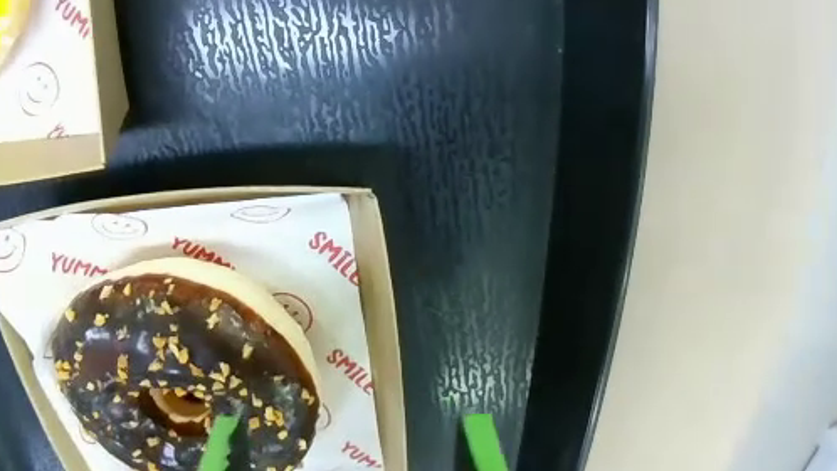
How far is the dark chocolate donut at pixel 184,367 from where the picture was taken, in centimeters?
16.1 cm
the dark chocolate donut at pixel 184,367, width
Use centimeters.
8.2 cm
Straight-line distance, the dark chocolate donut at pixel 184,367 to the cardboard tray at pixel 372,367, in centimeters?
5.9 cm
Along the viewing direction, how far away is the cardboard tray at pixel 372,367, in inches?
7.4 in
